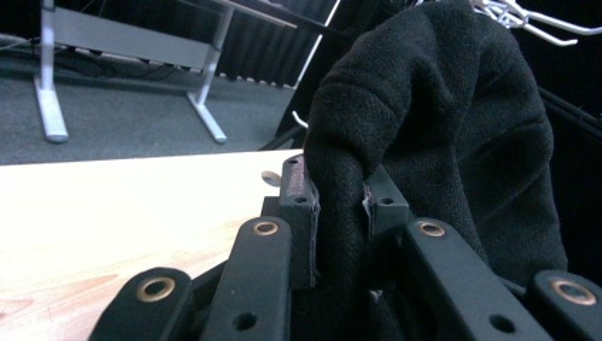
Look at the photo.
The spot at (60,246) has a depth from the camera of thirty-three centimetres.
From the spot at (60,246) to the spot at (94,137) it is one hundred eighteen centimetres.
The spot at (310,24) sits one hundred twenty-eight centimetres from the camera.
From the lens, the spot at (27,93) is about one hundred thirty-three centimetres away.
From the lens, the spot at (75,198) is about thirty-nine centimetres away.
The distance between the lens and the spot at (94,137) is one hundred thirty-one centimetres.
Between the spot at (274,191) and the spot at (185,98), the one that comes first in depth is the spot at (274,191).
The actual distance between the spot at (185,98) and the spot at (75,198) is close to one hundred sixty-three centimetres.
